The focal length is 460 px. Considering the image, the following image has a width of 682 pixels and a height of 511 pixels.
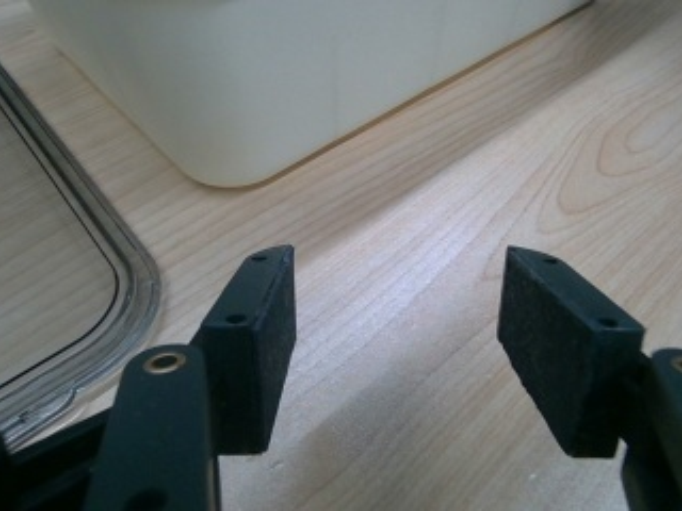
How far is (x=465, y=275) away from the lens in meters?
0.151

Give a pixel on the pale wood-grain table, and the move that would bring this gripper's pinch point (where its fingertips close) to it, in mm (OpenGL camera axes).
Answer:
(544, 173), offset (68, 40, -68)

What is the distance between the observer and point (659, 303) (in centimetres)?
14.2

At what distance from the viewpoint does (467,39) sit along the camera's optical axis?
0.207 metres

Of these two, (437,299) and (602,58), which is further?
(602,58)

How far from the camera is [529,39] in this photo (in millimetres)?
249

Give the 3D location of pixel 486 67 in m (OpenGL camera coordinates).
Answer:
(0.074, 0.096, -0.232)

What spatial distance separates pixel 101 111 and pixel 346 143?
0.115m

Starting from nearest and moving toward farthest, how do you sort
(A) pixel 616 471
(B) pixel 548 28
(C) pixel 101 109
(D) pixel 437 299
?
(A) pixel 616 471, (D) pixel 437 299, (C) pixel 101 109, (B) pixel 548 28

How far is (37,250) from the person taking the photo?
0.161 m

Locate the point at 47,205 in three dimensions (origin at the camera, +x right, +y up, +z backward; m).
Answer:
(-0.109, 0.019, -0.174)

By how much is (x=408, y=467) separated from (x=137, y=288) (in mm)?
97

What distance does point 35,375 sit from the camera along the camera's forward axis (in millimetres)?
129

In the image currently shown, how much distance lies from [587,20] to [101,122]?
267mm

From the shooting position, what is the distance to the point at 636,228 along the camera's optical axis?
0.531 feet

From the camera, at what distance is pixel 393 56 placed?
0.180 meters

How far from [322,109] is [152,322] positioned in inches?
3.75

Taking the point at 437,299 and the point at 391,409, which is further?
the point at 437,299
